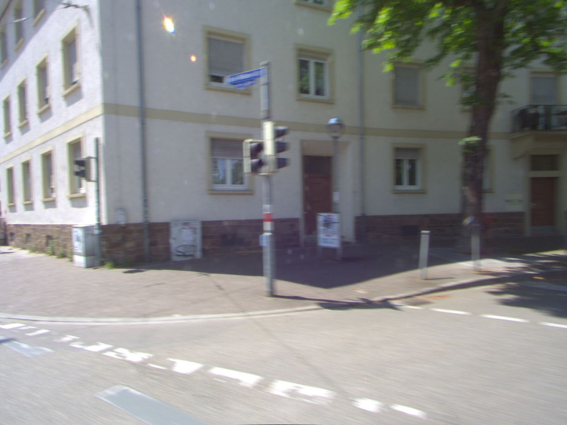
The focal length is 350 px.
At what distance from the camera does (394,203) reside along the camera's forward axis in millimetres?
12925

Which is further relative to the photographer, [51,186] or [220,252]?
[51,186]

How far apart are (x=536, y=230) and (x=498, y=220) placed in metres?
2.02

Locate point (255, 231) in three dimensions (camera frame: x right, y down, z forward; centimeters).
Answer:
(-89, 58, 1097)

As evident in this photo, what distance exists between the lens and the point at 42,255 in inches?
454

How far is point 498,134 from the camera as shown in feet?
45.7

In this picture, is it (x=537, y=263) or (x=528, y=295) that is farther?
(x=537, y=263)

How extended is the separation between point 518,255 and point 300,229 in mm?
6233

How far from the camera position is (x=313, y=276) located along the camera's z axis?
788cm

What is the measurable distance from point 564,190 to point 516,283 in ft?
32.3

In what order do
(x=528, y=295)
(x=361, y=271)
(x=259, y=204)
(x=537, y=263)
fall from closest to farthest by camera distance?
(x=528, y=295)
(x=361, y=271)
(x=537, y=263)
(x=259, y=204)

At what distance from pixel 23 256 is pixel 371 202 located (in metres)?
12.1

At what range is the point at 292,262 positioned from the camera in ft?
30.3

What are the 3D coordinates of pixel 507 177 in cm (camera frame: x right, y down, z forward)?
(891, -134, 1401)

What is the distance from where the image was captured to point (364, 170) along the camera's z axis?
1241cm

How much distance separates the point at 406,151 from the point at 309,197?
4.15m

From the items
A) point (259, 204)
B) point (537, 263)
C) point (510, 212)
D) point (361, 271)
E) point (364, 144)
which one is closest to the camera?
point (361, 271)

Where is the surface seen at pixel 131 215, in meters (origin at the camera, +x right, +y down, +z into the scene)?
(-4.10, 0.09, 9.34)

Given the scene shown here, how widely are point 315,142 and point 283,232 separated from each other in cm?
320

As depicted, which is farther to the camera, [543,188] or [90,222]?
[543,188]

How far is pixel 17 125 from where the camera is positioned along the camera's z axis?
48.4 feet

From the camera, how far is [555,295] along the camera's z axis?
20.2ft

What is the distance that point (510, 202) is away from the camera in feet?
46.0
